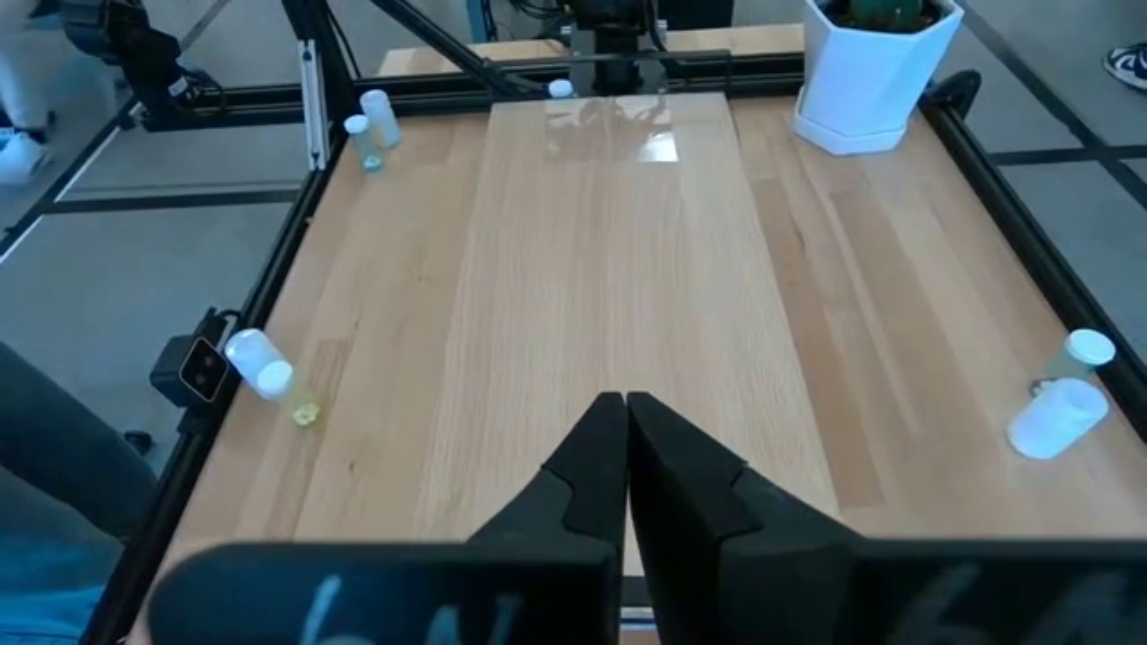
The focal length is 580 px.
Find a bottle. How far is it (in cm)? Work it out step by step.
Position in the image: (253, 355)
Edge pixels: (234, 333), (311, 423)
Apparent size = sqrt((311 - 234)**2 + (423 - 333)**2) = 118 px
Real size ~ 9.4 cm
Depth = focal length * real size / apparent size = 580 * 9.4 / 118 = 46.2 cm
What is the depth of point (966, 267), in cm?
53.4
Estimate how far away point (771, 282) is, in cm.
35.0
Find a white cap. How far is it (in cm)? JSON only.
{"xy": [1088, 346], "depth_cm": 40.3}
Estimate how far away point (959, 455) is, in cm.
42.3
